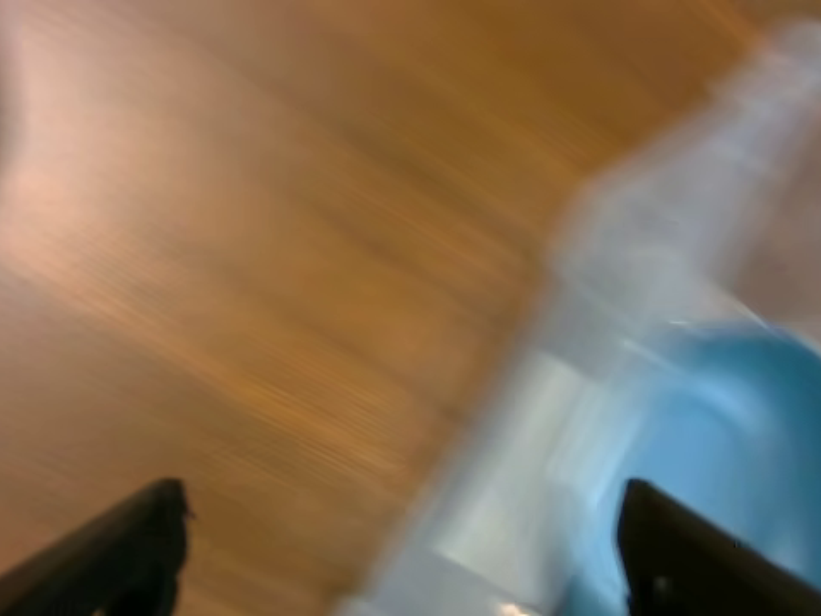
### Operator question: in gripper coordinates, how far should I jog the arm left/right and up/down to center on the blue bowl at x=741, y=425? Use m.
Right by 0.206 m / down by 0.142 m

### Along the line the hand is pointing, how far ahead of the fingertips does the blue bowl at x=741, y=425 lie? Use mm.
About 204 mm

